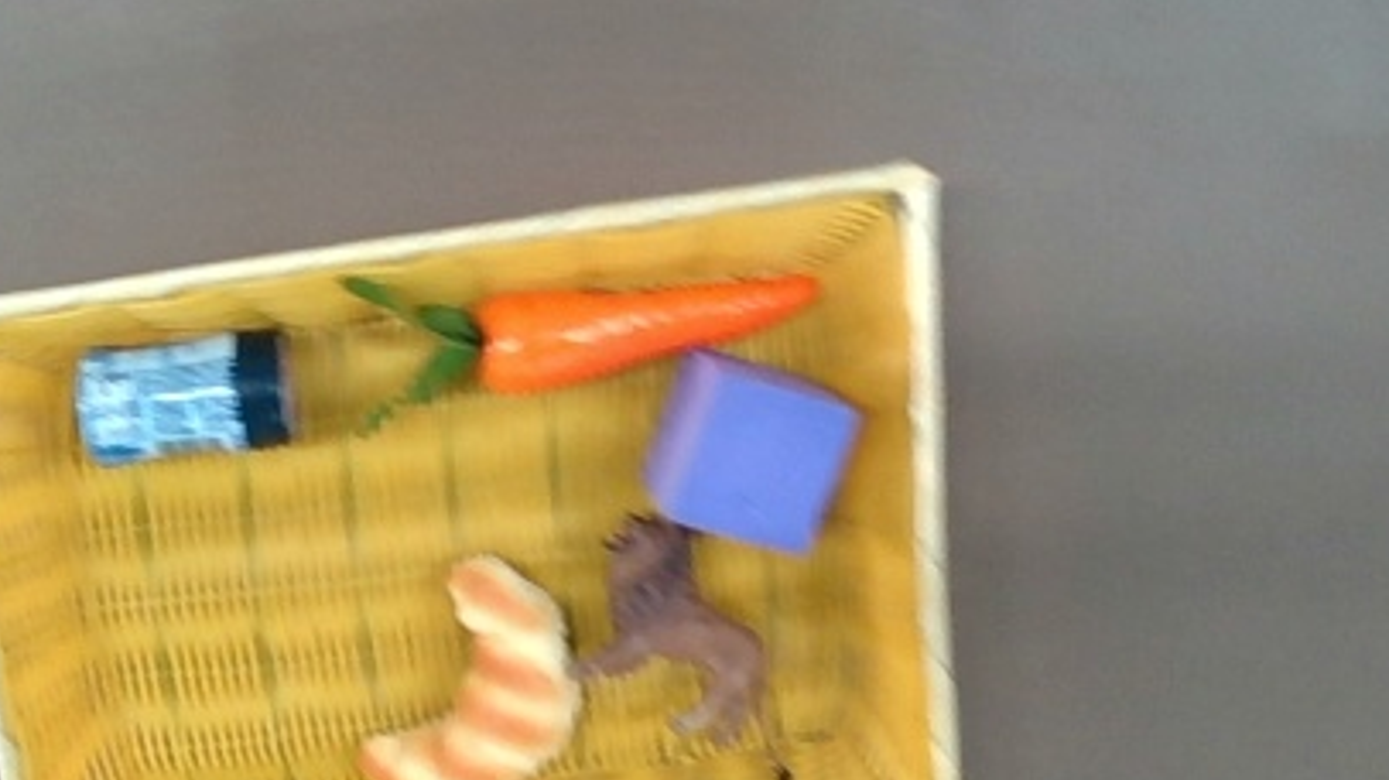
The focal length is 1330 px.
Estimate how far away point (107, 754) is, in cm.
58.4
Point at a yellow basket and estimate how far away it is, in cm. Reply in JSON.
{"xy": [196, 627], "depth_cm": 58.0}
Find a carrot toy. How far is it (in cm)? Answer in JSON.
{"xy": [538, 336], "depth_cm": 52.5}
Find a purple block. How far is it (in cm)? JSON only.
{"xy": [750, 446], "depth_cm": 51.2}
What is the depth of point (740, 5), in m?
0.542
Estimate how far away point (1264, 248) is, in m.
0.575
